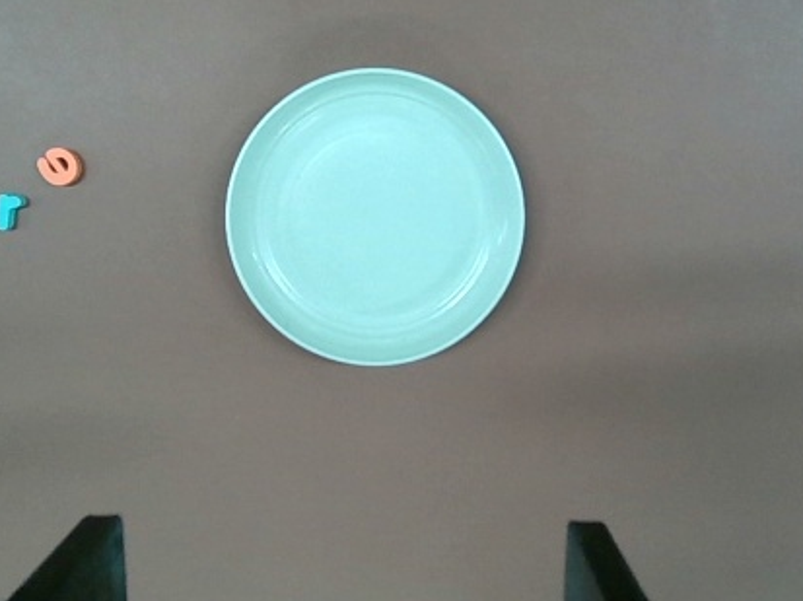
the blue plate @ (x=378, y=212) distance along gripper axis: 0.366 m.
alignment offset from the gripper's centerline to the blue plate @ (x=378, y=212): Left: 0.002 m, up: 0.053 m.
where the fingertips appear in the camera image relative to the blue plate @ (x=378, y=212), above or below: Below.
